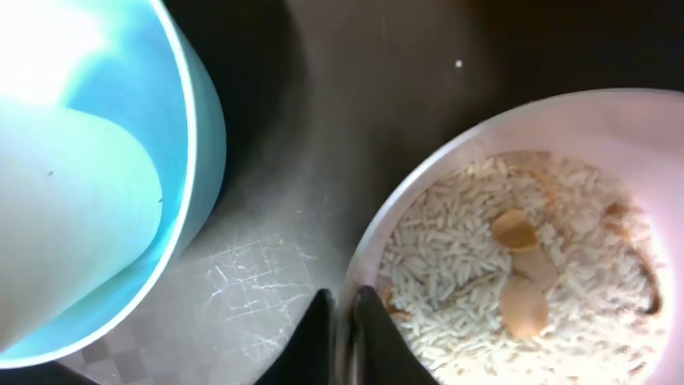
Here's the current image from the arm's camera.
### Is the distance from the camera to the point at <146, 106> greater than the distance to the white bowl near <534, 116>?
Yes

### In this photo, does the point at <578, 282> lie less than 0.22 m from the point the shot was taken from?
Yes

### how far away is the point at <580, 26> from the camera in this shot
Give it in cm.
11.5

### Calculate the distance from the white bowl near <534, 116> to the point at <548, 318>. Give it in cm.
6.4

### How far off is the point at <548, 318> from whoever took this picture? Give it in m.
0.110

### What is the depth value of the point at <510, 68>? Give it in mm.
118

